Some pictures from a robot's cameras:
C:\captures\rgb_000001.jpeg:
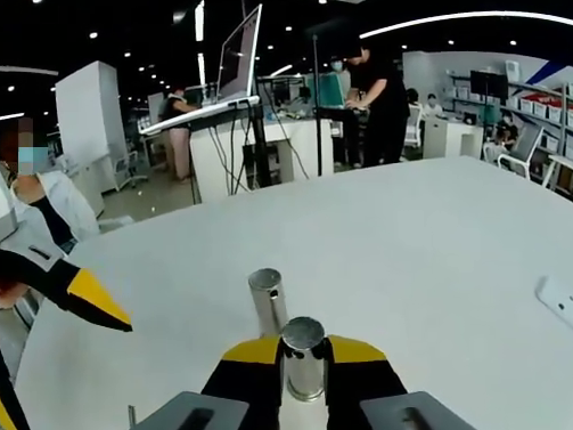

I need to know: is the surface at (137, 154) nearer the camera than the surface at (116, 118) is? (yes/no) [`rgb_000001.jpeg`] no
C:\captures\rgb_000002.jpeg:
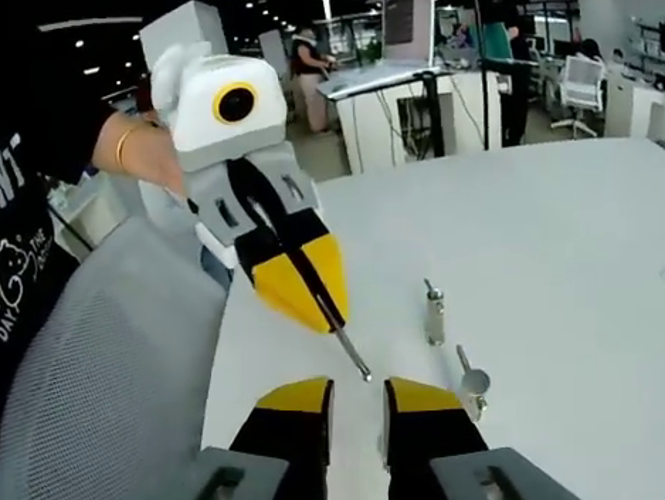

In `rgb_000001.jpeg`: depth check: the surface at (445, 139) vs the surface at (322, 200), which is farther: the surface at (445, 139)
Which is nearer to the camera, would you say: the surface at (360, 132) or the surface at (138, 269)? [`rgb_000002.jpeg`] the surface at (138, 269)
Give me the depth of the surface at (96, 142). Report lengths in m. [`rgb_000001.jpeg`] 2.74 m
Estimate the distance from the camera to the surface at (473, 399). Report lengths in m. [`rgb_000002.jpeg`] 0.15 m
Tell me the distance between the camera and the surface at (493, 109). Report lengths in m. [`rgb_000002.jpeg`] 1.73 m
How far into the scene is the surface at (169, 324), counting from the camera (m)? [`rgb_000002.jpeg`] 0.31 m
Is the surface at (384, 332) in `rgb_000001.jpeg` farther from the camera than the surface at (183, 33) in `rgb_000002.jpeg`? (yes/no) no
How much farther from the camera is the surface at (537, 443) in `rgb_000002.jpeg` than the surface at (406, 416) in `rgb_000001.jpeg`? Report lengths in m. 0.11 m
